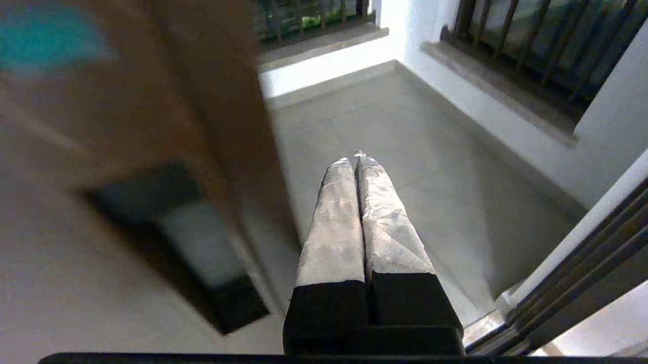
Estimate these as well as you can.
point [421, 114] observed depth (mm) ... 1855
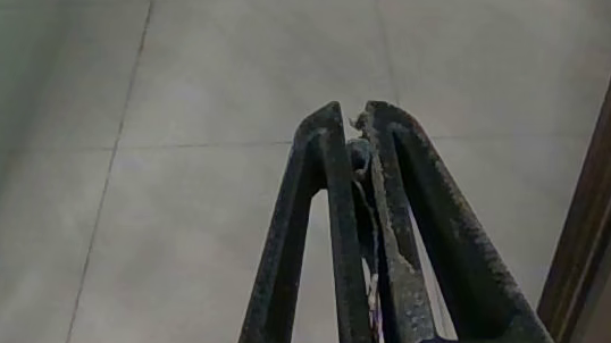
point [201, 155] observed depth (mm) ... 1481
